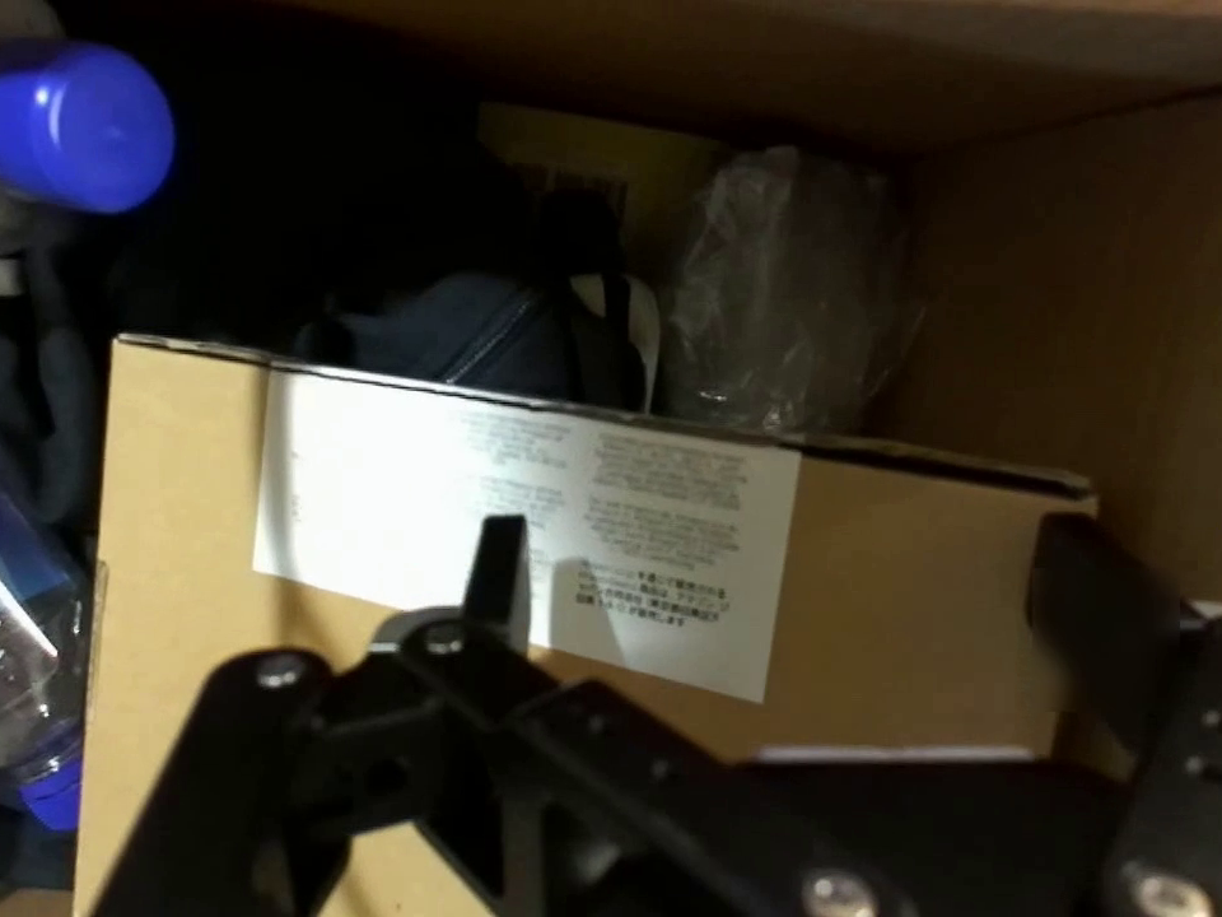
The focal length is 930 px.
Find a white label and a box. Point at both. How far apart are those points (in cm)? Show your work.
White label: at (654, 507), depth ≈ 17.8 cm
Box: at (298, 475), depth ≈ 19.7 cm
Difference across the image ≈ 7.5 cm
Depth difference = 19.7 − 17.8 = 1.9 cm
Total distance = √(difference across the image² + depth difference²) = √(7.5² + 1.9²) = 7.7 cm
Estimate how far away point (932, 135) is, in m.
0.233
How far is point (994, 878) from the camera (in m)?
0.081
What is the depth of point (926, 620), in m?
0.168
